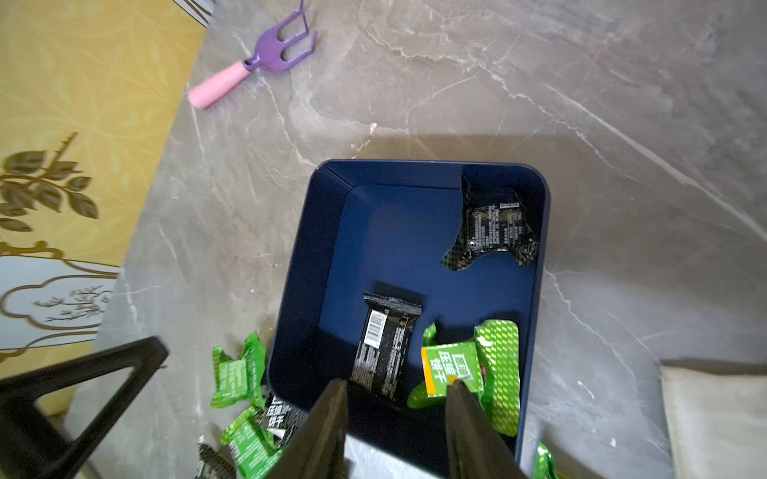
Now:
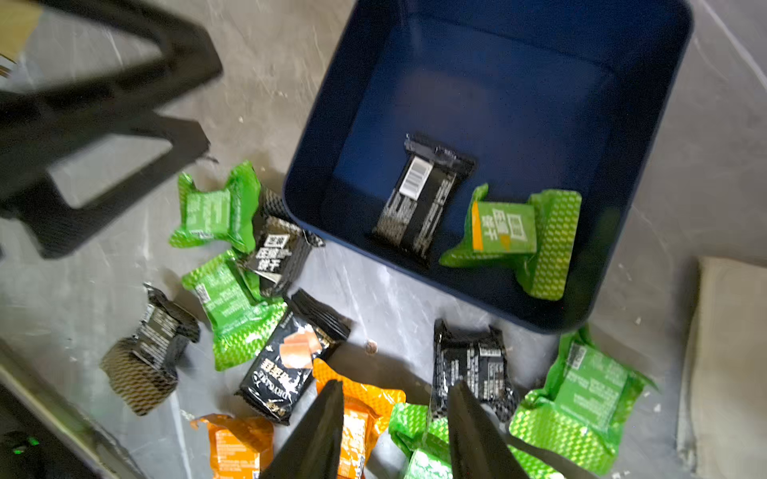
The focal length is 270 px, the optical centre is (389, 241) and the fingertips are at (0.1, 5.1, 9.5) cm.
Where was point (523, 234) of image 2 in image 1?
[468, 372]
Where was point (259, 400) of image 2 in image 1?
out of view
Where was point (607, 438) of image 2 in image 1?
out of view
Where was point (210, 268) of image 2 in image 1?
[237, 425]
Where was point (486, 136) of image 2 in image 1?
[429, 275]
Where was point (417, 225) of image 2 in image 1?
[383, 372]
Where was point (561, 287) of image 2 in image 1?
[516, 420]
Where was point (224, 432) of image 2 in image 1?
out of view
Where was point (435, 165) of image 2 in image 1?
[389, 314]
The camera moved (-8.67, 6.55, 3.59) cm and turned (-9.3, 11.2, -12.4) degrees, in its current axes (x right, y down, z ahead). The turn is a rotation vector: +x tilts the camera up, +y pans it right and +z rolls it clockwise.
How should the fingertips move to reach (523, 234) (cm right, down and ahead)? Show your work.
Match in image 1: (468, 372)
Lens distortion: small
Without the rotation = (468, 372) rotated by (9.3, -11.2, 12.4) degrees = (388, 326)
Parallax in x = 388 - 523 = -135 px
Pixels from centre = 388 - 389 = -1 px
Depth = (focal length * move right - pixels from centre * move ahead) / parallax = (270 * (-8.67) - (-1) * 3.59) / (-135) = (-2340.9 - (-3.59)) / (-135) = -2337.31 / (-135) = 17.3 cm
Right of the camera = (x - centre x) * depth / focal length = (523 - 389) * 17.3 / 270 = 8.6 cm
Down from the camera = (y - centre y) * depth / focal length = (234 - 241) * 17.3 / 270 = -0.4 cm
From the fingertips = (right, down, depth) - fingertips = (8.6, -0.4, 17.3) - (0.1, 5.1, 9.5) = (8.5, -5.5, 7.8) cm
Between the fingers? no
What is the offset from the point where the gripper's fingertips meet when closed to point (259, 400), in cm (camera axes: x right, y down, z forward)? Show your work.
Match in image 1: out of view, so can't triangulate
Depth by eye ~ 19.5 cm
Right of the camera ~ -9.5 cm
Down from the camera ~ 10.8 cm
From the fingertips = (right, down, depth) - fingertips = (-9.5, 10.8, 19.5) - (0.1, 5.1, 9.5) = (-9.6, 5.7, 10.0) cm
Between the fingers? no
